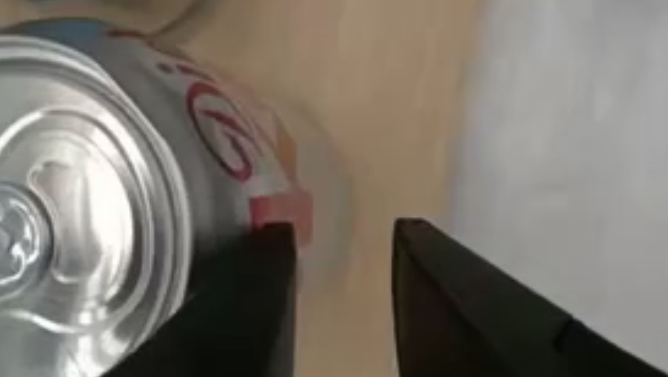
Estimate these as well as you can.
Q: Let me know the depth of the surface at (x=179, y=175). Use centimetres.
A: Depth: 10.5 cm.
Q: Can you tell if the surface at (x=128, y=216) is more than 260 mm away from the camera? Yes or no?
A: no
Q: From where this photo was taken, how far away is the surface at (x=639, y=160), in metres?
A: It's about 0.256 m away.
